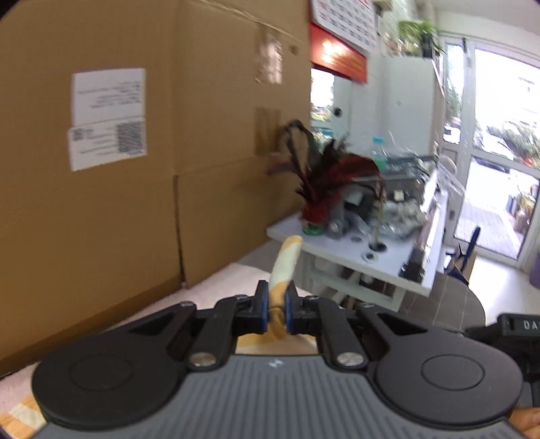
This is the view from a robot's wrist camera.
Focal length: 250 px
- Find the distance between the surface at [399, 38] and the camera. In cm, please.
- 75.7 cm
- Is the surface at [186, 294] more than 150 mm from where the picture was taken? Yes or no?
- yes
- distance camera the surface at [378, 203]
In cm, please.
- 41.5 cm
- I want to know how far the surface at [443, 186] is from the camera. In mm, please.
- 674 mm
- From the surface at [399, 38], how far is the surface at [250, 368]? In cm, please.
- 120.6 cm
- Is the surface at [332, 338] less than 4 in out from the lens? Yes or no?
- yes
